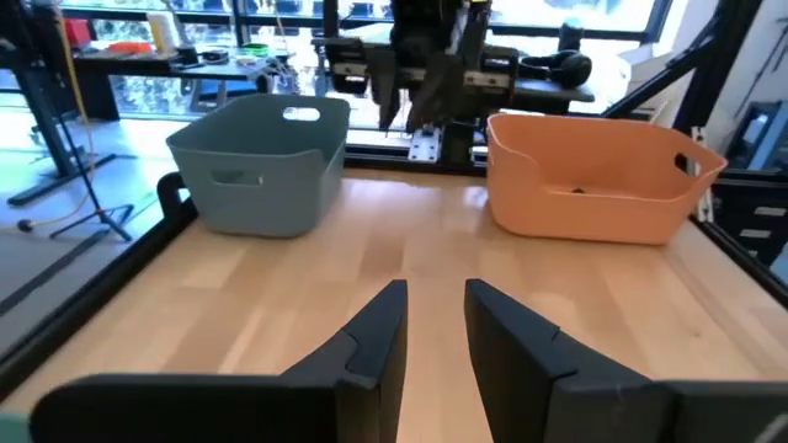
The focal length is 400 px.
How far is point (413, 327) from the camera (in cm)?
38.4
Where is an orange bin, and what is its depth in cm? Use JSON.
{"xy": [589, 183], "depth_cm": 64.7}
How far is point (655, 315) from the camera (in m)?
0.411
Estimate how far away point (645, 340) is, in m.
0.382
